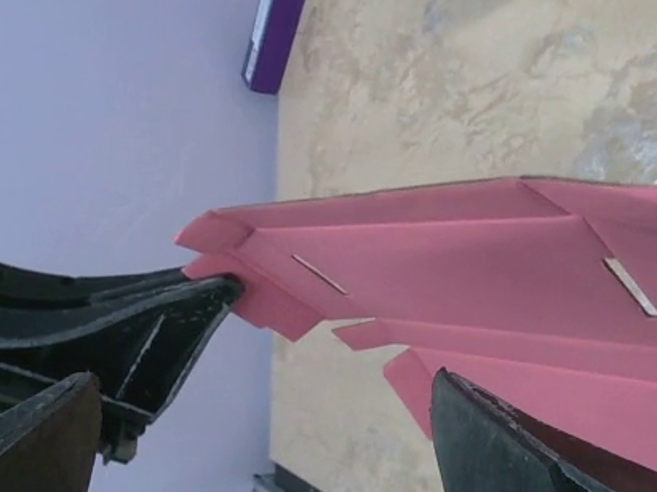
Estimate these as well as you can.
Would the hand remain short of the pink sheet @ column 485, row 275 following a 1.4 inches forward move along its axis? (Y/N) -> Y
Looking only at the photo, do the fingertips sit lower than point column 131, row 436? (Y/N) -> N.
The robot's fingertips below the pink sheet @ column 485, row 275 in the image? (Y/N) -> Y.
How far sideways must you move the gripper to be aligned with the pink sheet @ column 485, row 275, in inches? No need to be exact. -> 3 inches to the right to line up with the pink sheet @ column 485, row 275.
